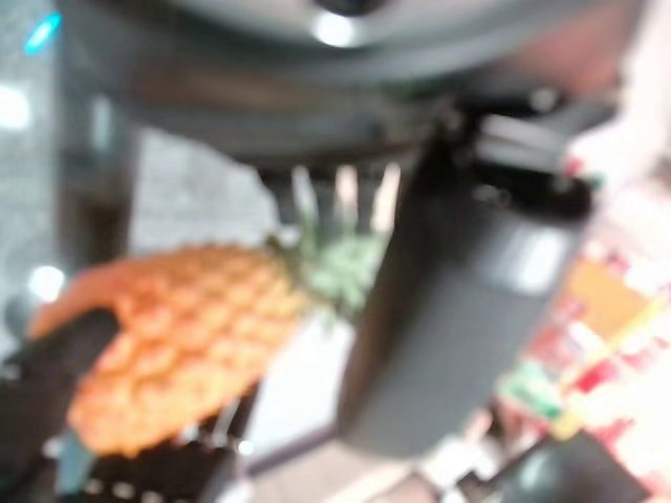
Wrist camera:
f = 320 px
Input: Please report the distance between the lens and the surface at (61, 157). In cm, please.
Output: Its depth is about 14.8 centimeters.
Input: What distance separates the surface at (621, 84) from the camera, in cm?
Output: Maybe 5.0 centimeters.
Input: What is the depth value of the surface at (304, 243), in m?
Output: The depth is 0.197 meters.
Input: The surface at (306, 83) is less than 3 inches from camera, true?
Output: Yes.
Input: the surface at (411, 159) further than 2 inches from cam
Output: Yes.
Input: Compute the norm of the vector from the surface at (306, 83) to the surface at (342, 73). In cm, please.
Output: roughly 0.5 centimeters
